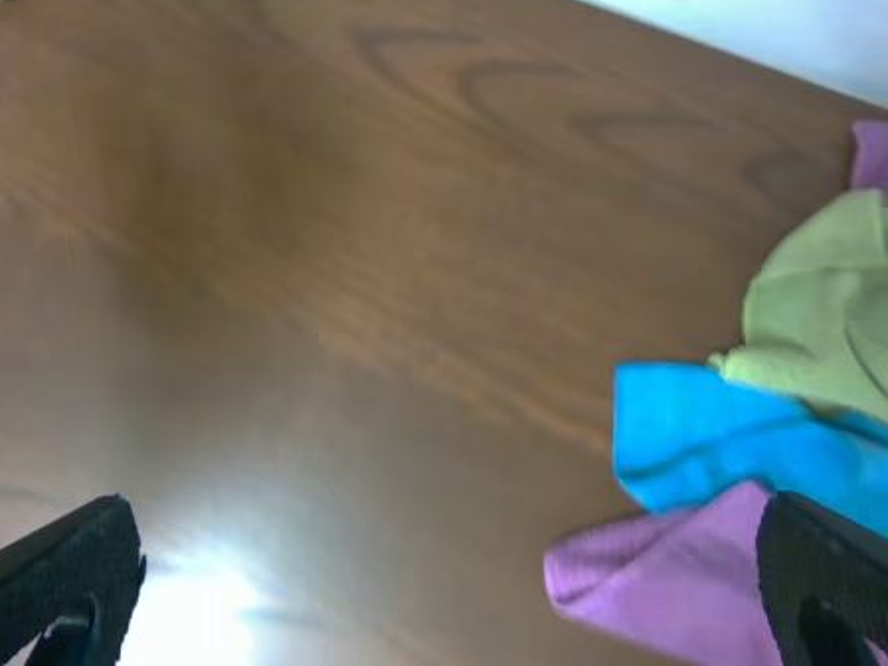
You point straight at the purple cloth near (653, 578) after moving 13.7cm right and 25.9cm down.
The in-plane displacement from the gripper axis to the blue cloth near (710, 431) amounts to 19.3cm right and 20.1cm down.
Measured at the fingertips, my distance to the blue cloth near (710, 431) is 41.7cm.
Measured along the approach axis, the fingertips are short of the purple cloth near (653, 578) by 23.1cm.
